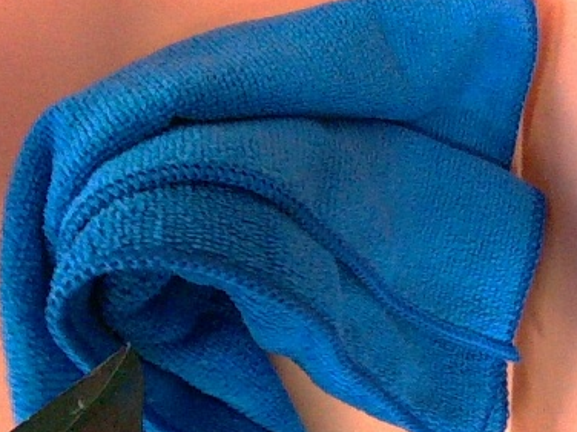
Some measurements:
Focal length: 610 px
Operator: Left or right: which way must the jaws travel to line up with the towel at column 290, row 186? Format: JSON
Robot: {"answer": "left"}
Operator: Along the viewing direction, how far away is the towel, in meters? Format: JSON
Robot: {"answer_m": 0.170}
